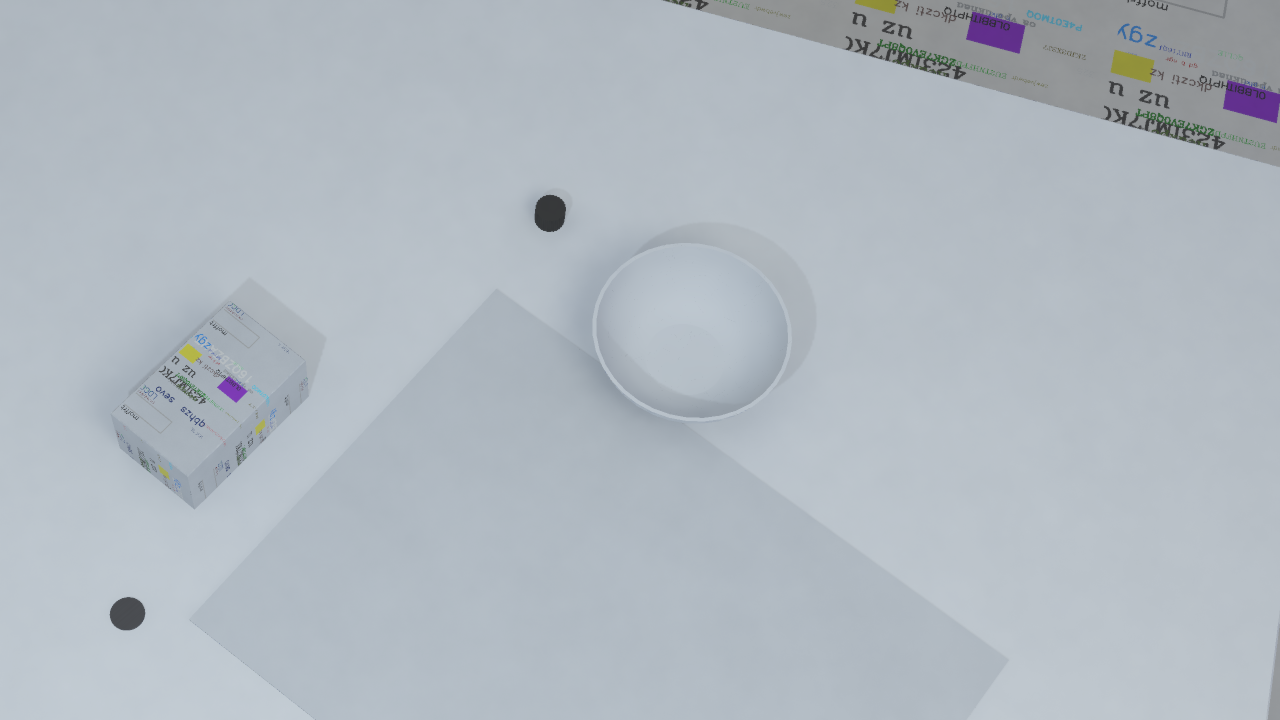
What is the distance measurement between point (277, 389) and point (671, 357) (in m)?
0.315

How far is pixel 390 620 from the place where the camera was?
163.3 cm

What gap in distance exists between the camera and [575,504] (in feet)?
5.541

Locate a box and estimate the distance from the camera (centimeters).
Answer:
(211, 404), 163.0 centimeters

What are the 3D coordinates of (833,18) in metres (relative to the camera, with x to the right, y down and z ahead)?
(0.263, -0.464, 2.990)

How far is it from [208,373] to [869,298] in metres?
0.537

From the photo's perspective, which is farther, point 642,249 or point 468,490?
point 642,249

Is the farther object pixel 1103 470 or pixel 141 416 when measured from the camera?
pixel 1103 470

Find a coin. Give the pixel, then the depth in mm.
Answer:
[127, 613], 1615 mm

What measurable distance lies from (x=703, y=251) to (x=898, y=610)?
320 millimetres

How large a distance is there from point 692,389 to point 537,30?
0.363m

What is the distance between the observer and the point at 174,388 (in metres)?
1.633

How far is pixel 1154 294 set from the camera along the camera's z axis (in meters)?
1.826

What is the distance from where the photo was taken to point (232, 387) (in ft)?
5.373

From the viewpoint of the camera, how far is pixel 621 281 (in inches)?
68.16

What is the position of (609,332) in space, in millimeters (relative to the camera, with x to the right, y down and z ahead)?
(-24, -22, 1728)

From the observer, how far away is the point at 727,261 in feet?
5.722

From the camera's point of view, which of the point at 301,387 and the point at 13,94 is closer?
the point at 301,387

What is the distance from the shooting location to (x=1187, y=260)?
184.5 centimetres
